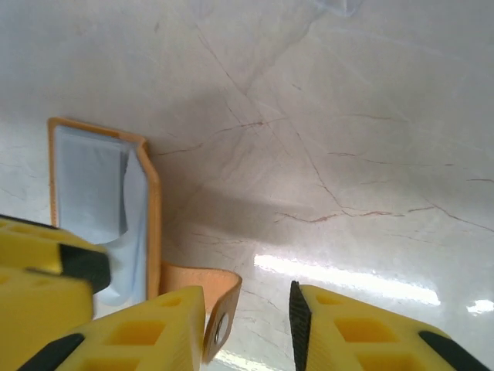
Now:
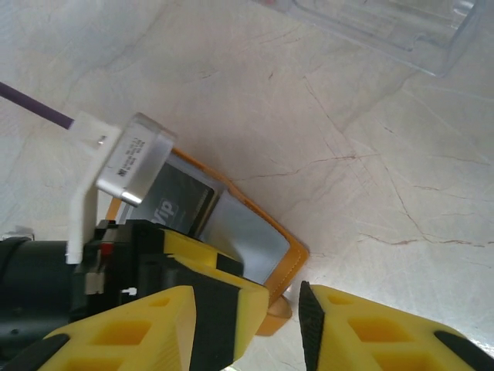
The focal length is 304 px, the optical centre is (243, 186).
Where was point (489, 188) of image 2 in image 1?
[407, 150]
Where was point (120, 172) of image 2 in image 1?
moved
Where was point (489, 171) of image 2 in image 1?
[407, 129]
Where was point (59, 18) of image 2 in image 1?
out of view
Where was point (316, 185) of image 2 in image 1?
[223, 160]
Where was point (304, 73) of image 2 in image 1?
[195, 21]
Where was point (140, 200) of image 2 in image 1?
moved
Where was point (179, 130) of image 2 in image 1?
[60, 104]
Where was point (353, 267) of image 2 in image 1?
[271, 251]
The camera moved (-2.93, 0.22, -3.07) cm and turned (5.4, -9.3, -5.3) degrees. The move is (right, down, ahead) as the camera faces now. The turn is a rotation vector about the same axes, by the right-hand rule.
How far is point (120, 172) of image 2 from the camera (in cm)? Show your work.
Match in image 1: it moved, so can't triangulate
Depth by eye ≈ 14.3 cm
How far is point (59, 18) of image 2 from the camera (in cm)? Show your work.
Match in image 1: out of view, so can't triangulate
Depth by eye ≈ 34.8 cm
